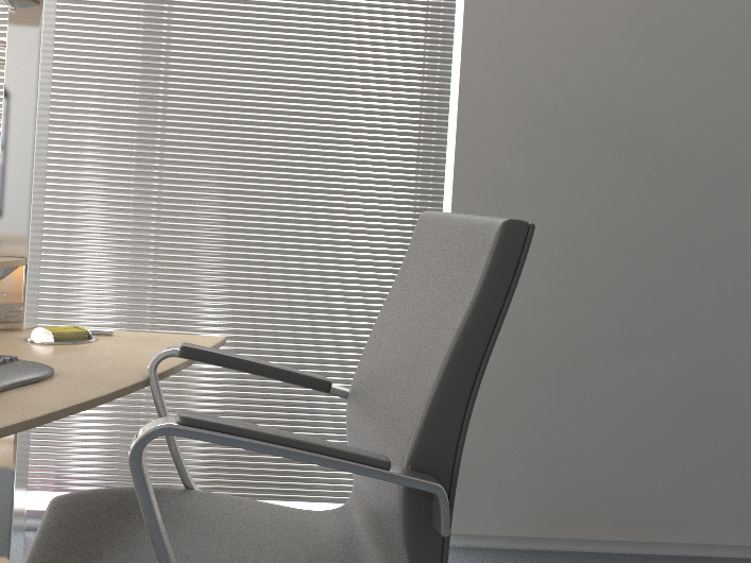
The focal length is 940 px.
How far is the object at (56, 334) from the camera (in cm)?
194.2
